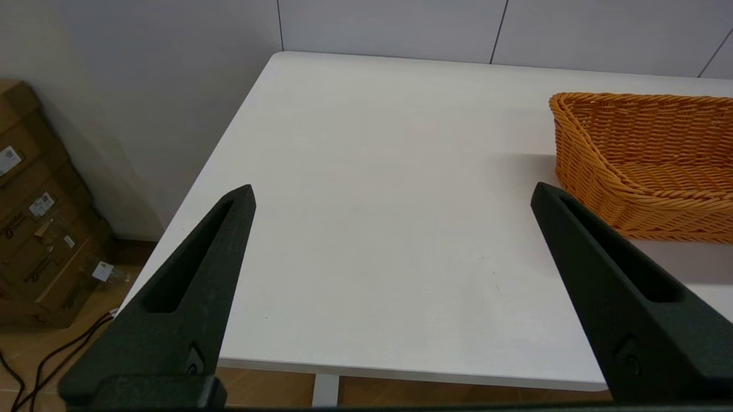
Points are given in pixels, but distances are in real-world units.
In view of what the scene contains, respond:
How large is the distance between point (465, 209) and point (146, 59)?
27.73 inches

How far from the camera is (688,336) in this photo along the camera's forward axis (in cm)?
6.6

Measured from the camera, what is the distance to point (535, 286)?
13.60 inches

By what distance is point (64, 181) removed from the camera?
91.5cm

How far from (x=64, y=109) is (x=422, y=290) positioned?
928 millimetres

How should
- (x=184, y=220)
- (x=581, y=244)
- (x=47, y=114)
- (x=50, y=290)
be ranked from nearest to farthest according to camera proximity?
(x=581, y=244) → (x=184, y=220) → (x=47, y=114) → (x=50, y=290)

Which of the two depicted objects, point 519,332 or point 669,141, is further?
point 669,141

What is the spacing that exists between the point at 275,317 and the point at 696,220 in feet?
1.298

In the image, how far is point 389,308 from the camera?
318 mm

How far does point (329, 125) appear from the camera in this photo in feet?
1.722

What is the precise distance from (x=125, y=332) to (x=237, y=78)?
78.5 cm

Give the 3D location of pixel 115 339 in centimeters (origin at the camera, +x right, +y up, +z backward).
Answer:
(-4.6, -2.3, -6.6)

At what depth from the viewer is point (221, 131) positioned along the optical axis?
846mm

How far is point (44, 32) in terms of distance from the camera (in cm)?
70.2

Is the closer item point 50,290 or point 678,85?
point 678,85

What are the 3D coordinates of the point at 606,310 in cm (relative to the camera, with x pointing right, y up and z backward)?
(5.3, -2.3, -8.3)

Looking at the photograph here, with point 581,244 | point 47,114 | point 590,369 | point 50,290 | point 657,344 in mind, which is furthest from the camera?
point 50,290

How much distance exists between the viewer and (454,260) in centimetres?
36.2

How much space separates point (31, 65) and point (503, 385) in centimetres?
102.0

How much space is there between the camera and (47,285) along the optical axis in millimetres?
909

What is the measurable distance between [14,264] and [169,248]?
79.3cm

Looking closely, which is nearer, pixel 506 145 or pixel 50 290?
pixel 506 145

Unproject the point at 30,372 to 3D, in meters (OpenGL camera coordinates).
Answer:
(-0.838, -0.397, -0.900)
